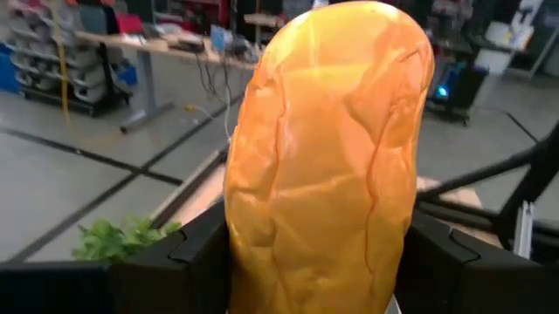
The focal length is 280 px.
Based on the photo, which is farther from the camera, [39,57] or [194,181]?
[39,57]

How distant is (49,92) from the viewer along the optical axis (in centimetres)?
275.4

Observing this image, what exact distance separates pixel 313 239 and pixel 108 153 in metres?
2.610

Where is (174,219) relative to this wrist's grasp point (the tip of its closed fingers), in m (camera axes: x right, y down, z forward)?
(-0.237, 0.107, 0.484)

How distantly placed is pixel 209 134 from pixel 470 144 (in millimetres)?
2882

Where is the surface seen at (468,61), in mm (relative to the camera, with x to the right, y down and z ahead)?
(2303, -1212, 3452)

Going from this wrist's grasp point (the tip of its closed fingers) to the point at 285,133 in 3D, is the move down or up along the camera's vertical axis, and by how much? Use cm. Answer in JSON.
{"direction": "up", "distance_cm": 2.5}

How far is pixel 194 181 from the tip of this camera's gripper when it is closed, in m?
0.629

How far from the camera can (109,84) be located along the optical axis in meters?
2.815

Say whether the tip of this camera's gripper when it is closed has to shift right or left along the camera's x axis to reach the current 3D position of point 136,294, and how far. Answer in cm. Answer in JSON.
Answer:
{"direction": "left", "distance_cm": 3.2}

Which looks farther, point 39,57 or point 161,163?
point 39,57

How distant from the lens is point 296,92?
68mm

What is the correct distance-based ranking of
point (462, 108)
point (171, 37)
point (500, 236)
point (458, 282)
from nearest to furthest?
point (458, 282), point (500, 236), point (171, 37), point (462, 108)

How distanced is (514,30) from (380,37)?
4.287m

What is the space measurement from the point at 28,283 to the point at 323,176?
0.054 meters

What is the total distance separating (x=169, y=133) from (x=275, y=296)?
281.0cm

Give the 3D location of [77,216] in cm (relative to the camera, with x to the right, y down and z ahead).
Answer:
(-123.7, 34.6, 169.2)

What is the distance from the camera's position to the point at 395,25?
2.84 inches

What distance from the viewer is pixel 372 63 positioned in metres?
0.069

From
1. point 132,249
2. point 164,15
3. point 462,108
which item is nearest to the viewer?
point 132,249

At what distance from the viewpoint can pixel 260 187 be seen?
71 millimetres

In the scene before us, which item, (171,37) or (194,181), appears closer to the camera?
(194,181)

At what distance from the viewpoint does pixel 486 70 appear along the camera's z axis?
132.39 inches

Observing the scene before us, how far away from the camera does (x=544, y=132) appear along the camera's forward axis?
364.7 centimetres

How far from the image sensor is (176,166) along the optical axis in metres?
2.247

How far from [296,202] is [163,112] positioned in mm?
3248

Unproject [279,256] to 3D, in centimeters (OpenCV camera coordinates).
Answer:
(0.0, 2.4, 7.0)
